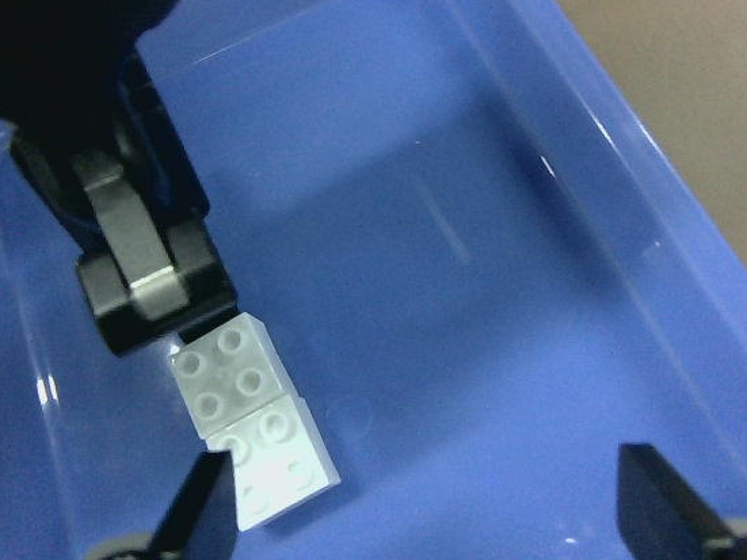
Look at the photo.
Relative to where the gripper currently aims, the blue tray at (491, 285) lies 1.2 in to the right and 1.2 in up.
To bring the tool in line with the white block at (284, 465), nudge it left.
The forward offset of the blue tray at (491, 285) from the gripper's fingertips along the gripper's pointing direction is 3.1 in.
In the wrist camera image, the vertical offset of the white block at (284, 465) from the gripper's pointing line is 0.9 in down.
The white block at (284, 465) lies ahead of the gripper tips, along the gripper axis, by 1.8 in.
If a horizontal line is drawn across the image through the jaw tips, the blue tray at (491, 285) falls above it.
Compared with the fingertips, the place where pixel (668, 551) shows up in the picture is lower.
